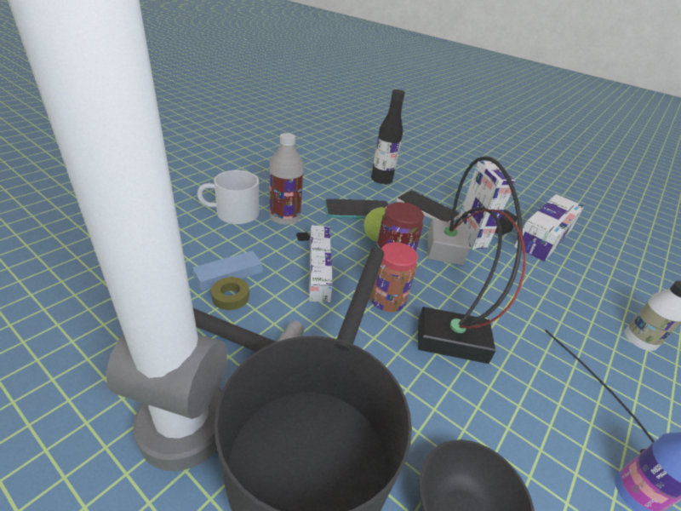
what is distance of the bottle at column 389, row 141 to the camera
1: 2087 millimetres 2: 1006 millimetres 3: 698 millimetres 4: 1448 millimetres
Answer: 2
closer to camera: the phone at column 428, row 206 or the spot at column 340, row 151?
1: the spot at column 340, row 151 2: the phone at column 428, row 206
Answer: 2
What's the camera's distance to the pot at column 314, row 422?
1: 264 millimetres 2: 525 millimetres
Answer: 2
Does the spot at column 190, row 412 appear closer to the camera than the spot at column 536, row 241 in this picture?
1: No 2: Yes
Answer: 2
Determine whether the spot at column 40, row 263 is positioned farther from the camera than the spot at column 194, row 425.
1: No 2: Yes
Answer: 2
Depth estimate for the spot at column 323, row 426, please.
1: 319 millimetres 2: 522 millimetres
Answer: 2
